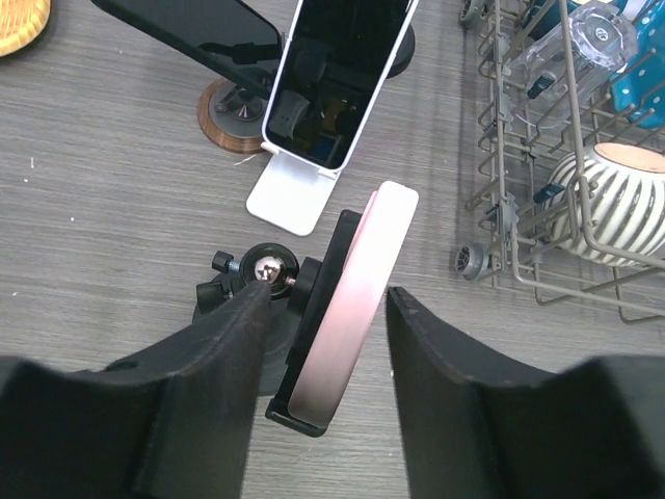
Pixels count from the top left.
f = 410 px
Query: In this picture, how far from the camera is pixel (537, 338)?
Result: 380 mm.
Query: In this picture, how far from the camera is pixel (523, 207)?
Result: 313 mm.
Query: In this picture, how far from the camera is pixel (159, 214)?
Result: 359 mm.
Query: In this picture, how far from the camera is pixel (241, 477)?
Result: 110 mm.
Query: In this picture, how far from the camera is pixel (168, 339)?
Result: 92 mm.
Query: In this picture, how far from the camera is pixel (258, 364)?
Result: 128 mm.
